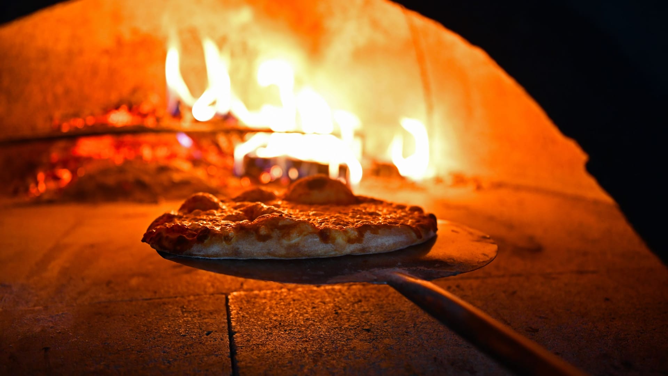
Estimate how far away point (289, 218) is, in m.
0.591
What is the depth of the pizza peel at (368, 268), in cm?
52.9
